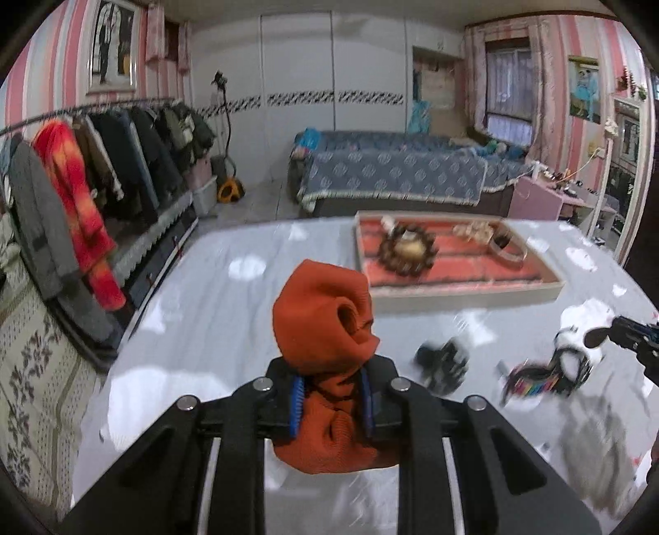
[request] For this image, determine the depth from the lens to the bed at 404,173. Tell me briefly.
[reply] 150.0 cm.
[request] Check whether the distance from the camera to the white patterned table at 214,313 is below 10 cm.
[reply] Nope.
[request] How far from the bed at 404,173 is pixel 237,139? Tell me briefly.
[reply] Roughly 252.7 cm in a straight line.
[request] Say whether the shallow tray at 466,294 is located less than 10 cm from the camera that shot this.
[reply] Nope.
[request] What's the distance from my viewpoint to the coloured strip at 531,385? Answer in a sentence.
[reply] I'd say 17.6 cm.
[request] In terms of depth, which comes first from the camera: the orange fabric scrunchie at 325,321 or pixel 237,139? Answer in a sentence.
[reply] The orange fabric scrunchie at 325,321 is closest.
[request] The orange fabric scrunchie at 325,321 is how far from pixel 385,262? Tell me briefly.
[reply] Close to 31.9 cm.
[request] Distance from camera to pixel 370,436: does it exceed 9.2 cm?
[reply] Nope.
